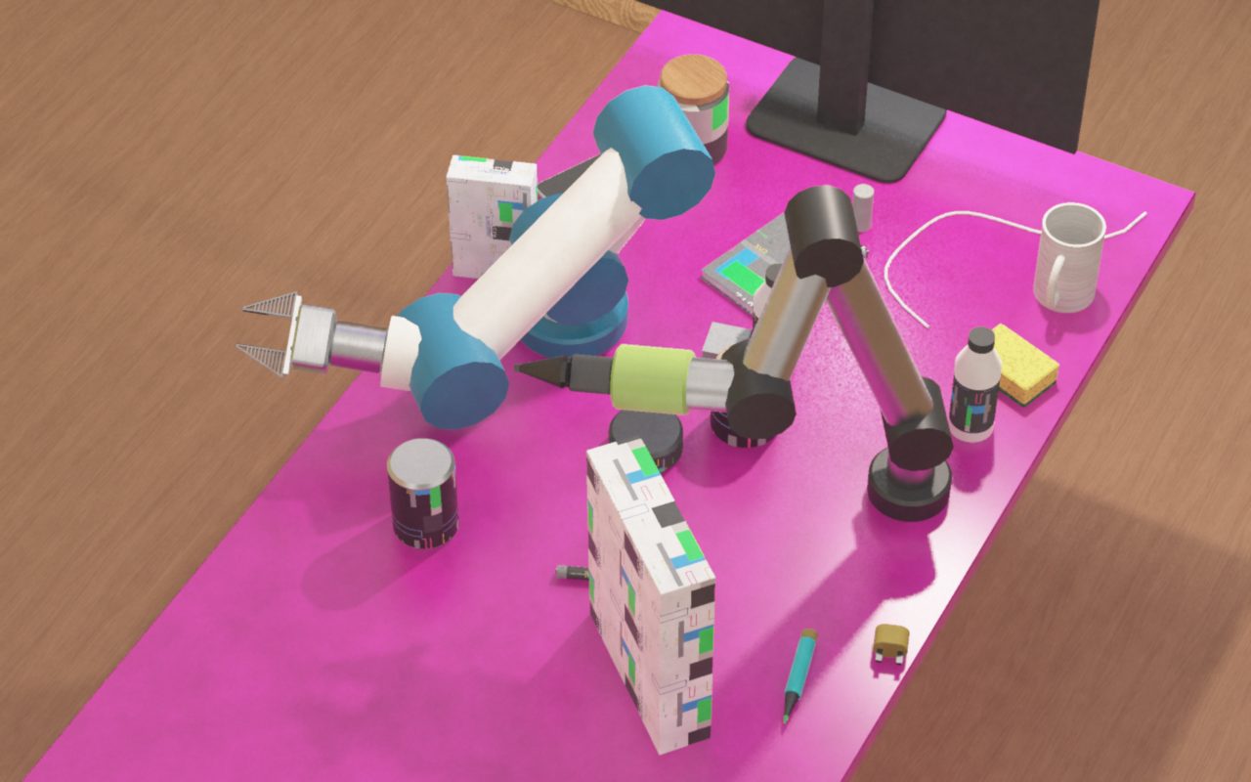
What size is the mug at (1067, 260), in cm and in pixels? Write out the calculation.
Actual span ≈ 13.0 cm
Edges: (1059, 312), (1077, 204)
Span in pixels = √((1077 - 1059)² + (312 - 204)²) = 109 px
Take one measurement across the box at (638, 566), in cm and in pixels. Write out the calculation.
Actual span ≈ 29.6 cm
Edges: (586, 461), (711, 715)
Span in pixels = √((711 - 586)² + (715 - 461)²) = 283 px
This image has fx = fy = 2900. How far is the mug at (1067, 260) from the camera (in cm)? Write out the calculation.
Depth = focal length × actual span / span in pixels = 2900 × 13.0 / 109 = 345.9 cm
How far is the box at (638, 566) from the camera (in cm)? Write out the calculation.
Depth = focal length × actual span / span in pixels = 2900 × 29.6 / 283 = 303.3 cm
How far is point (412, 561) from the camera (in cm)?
320.8
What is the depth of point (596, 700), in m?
3.08
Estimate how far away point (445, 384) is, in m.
3.20
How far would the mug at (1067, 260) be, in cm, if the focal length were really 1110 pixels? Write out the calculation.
Depth = focal length × actual span / span in pixels = 1110 × 13.0 / 109 = 132.4 cm
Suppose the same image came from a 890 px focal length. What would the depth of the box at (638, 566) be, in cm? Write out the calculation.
Depth = focal length × actual span / span in pixels = 890 × 29.6 / 283 = 93.1 cm
